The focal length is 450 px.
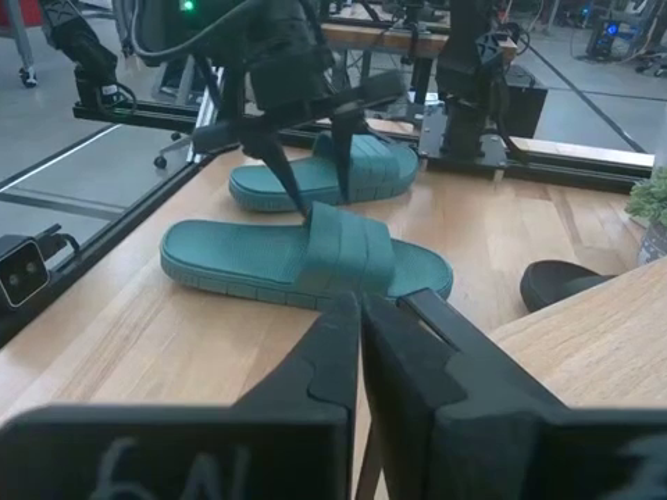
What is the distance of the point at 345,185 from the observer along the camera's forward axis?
15.93 inches

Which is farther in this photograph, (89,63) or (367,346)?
(89,63)

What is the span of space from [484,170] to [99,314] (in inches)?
20.98

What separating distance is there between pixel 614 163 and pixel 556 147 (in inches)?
3.68

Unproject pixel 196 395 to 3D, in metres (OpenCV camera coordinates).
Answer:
(-0.095, 0.101, 0.308)

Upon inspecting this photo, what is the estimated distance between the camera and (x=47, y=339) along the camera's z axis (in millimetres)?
341

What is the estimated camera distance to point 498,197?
0.608 meters

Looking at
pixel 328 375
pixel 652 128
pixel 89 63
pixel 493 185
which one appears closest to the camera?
pixel 328 375

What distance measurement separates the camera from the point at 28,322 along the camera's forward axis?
355 millimetres

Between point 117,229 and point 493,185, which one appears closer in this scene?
point 117,229

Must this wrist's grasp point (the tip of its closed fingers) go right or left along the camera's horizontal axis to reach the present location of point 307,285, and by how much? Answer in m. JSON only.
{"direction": "left", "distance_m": 0.028}

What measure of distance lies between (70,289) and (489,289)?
1.280ft

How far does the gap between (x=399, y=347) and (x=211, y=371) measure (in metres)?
0.281

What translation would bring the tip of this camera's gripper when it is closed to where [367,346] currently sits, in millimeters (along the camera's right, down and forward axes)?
(0, 0, -21)

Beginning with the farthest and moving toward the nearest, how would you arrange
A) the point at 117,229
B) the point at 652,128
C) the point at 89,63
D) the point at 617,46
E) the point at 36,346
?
the point at 617,46
the point at 652,128
the point at 89,63
the point at 117,229
the point at 36,346

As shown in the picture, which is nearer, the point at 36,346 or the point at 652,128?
the point at 36,346

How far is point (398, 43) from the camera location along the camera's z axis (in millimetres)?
1842

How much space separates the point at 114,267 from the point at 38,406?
0.161 metres

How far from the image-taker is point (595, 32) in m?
4.998

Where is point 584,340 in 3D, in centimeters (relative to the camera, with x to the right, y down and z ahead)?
(9.6, 3.5, 17.4)

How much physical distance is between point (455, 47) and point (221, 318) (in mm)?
459

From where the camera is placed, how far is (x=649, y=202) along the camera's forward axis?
0.440m

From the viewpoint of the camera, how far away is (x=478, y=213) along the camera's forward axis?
57.0cm

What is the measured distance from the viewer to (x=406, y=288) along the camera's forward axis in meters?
0.379

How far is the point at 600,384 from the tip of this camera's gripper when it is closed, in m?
0.103

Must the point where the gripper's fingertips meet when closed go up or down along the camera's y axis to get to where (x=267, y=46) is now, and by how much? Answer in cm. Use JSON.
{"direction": "up", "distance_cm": 17.8}

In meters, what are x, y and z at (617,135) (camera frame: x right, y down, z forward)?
(2.165, -0.875, 3.475)
